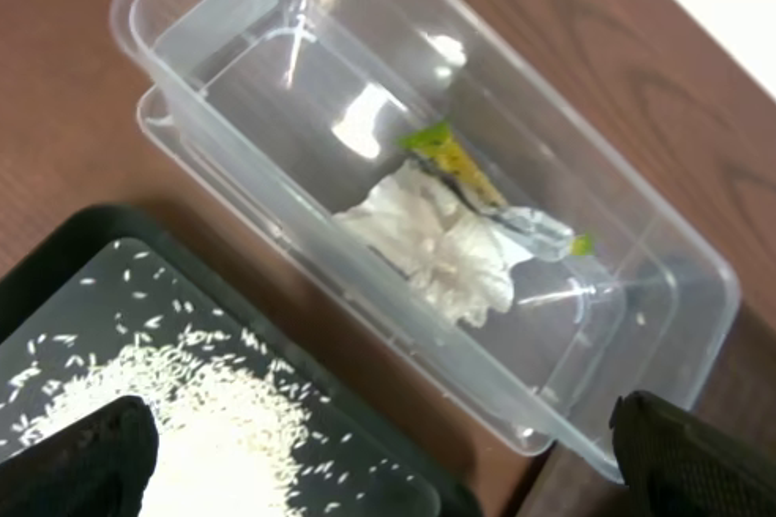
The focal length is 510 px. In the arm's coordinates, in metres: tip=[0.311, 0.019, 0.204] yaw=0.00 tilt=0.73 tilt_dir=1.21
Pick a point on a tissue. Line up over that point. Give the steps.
Tissue: at (434, 248)
Going straight down, the gripper lands at: (263, 374)
Gap right in the picture: about 0.089 m
Gap up in the picture: about 0.073 m
Picture right, in the arm's axes = (cos(yaw), sin(yaw)) = (cos(0.00), sin(0.00)) = (1.000, 0.000)
Picture up, in the arm's axes = (-sin(yaw), cos(yaw)) = (0.000, 1.000)
Move = gap right * picture right + gap up * picture up = 0.089 * (1.000, 0.000) + 0.073 * (0.000, 1.000) = (0.089, 0.073) m
New position = tip + move = (0.311, 0.019) + (0.089, 0.073) = (0.400, 0.092) m
Length of the move = sqrt(0.089^2 + 0.073^2) = 0.115 m
Lined up already (within 0.02 m)? 0.115 >= 0.02, so no
